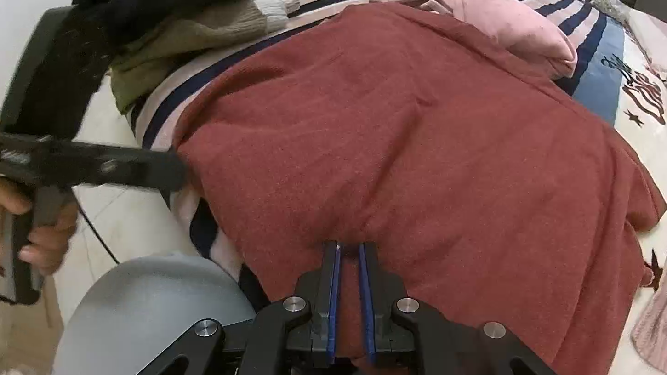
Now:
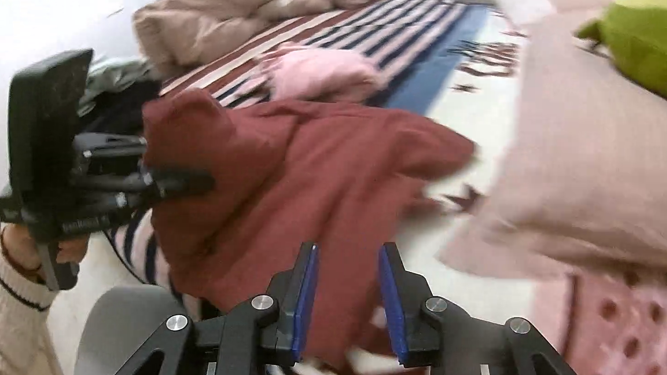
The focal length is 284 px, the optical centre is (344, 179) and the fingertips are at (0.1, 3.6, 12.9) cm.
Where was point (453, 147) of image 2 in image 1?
[654, 200]
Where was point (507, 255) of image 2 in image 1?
out of view
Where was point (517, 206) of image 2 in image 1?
out of view
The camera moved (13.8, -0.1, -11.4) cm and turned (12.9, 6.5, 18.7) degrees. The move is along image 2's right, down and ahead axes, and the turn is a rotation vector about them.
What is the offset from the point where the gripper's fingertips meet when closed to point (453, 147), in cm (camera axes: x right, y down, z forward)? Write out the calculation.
In image 1: (654, 200)
Lens distortion: too large to triangulate
Depth by eye ≈ 27.7 cm
Right of the camera ≈ 11.2 cm
Down from the camera ≈ -3.3 cm
From the fingertips = (right, down, depth) - fingertips = (11.2, -3.3, 27.7) - (0.1, 3.6, 12.9) = (11.1, -6.9, 14.8) cm
Between the fingers? no
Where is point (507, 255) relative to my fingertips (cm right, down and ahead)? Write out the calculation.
In image 1: out of view, so can't triangulate
Depth by eye ≈ 18.5 cm
Right of the camera ≈ 12.5 cm
Down from the camera ≈ 5.8 cm
From the fingertips = (right, down, depth) - fingertips = (12.5, 5.8, 18.5) - (0.1, 3.6, 12.9) = (12.4, 2.2, 5.6) cm
Between the fingers? no
